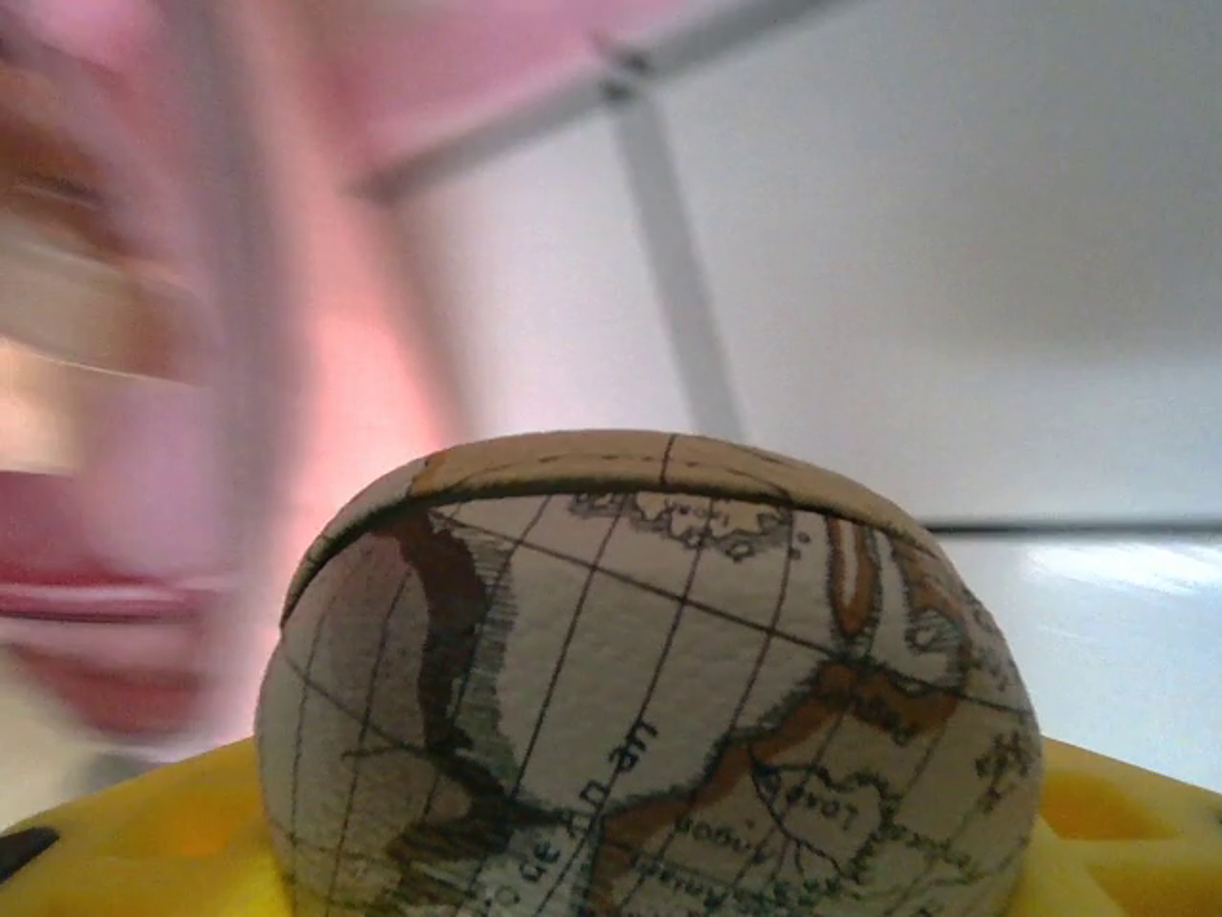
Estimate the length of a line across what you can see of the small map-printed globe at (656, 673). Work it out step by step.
Real size ≈ 6.1 cm
Edge pixels: (268, 673), (1018, 673)
Size in the image = 1018 - 268 = 750 px
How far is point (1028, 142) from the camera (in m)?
0.116
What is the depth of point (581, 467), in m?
0.062
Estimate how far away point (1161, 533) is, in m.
0.127
